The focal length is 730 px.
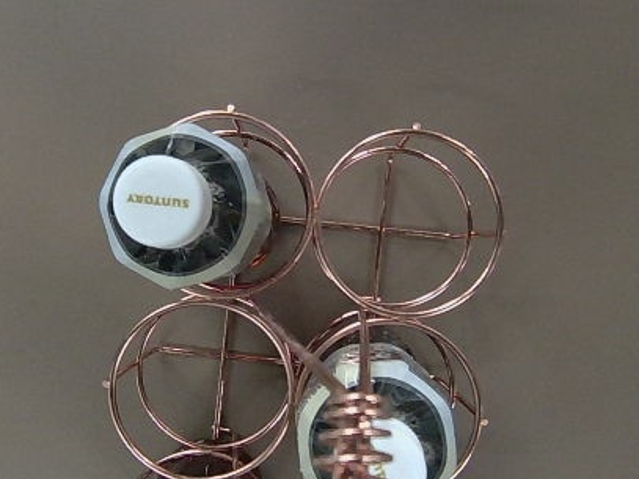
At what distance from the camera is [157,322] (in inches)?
17.52

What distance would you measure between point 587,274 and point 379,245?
127mm

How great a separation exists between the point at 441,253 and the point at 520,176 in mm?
66

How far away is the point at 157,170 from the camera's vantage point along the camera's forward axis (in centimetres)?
22.9

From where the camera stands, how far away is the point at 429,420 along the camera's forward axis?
279 mm

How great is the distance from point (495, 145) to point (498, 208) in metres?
0.040

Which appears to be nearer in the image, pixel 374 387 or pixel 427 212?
pixel 374 387

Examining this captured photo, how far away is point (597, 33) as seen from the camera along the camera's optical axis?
0.455m

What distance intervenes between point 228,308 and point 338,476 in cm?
19.2

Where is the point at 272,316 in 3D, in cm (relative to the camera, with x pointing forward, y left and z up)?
(44.5, 2.9, -4.7)

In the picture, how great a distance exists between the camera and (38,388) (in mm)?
443

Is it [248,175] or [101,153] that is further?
[101,153]

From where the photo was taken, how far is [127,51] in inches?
17.58

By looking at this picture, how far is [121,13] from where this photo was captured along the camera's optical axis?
1.466ft

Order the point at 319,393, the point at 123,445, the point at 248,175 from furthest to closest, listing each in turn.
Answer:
the point at 123,445, the point at 319,393, the point at 248,175

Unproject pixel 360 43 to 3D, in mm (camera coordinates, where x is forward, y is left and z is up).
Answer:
(451, -24, 119)

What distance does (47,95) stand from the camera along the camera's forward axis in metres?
0.445

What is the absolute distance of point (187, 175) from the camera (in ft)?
0.753

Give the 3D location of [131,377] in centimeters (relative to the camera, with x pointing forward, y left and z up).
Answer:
(44.5, 11.7, -8.6)

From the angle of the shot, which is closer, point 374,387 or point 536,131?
point 374,387

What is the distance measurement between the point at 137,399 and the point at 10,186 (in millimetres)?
154

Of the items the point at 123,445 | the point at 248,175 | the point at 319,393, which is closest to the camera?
the point at 248,175

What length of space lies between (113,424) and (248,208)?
0.790 feet
